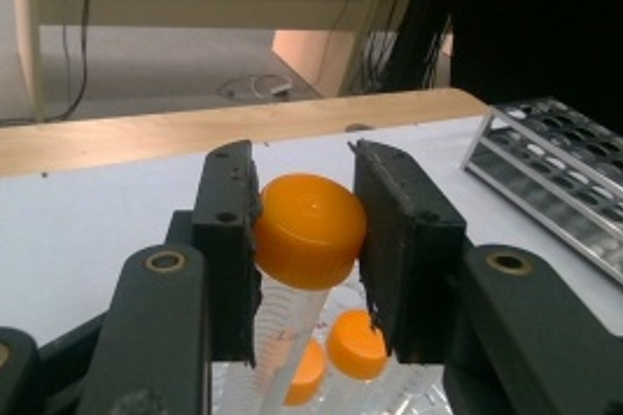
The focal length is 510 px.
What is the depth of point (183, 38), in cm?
248.2
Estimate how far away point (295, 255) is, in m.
0.096
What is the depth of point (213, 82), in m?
2.157
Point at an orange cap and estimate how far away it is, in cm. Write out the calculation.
Position in the image: (355, 348)
Edges: (357, 311), (357, 378)
Span in pixels = 378 - 311 = 67 px
True span ≈ 2.1 cm
Distance = focal length × true span / span in pixels = 510 × 2.1 / 67 = 16.0 cm
